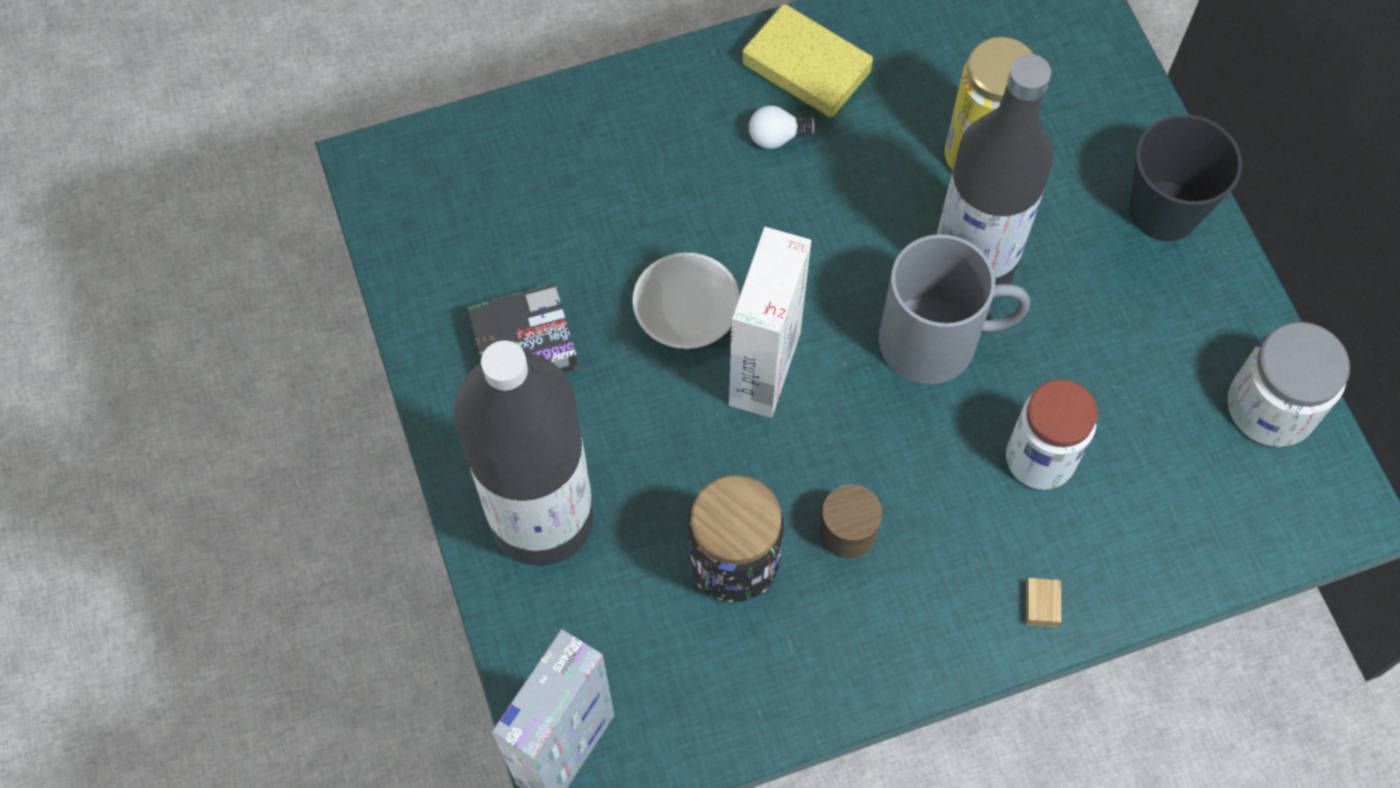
**Question:** The jar @ x=1288, y=384 and the bulb @ x=777, y=127: distance (metres)?
**Answer:** About 0.50 m

**Question:** The cylinder @ x=850, y=521 and the sponge @ x=807, y=62: distance (metres)?
**Answer:** About 0.46 m

**Question:** The point at x=1063, y=473 and the point at x=119, y=406: distance (metres)?
**Answer:** About 1.32 m

**Question:** The point at x=469, y=676 and the point at x=1134, y=215: distance (metres)?
**Answer:** About 0.99 m

**Question:** The point at x=1257, y=106 and the point at x=348, y=293: distance (metres)?
**Answer:** About 1.16 m

